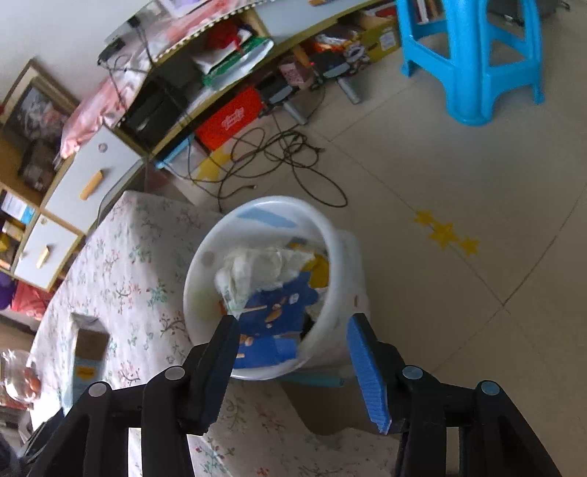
Between point 86,201 and point 455,59, the one lying at greater depth is point 86,201.
Along the camera's viewing axis, the crumpled paper at pixel 256,268 is ten inches out.
The range from the camera to point 193,105 is twenty-eight inches.
The distance between the lens and the white bin at pixel 341,257 is eight inches.
Comparing point 468,338 and point 100,75, the smaller distance from the camera belongs to point 468,338.
Measured from the camera, point 344,78 is twenty-eight inches away.
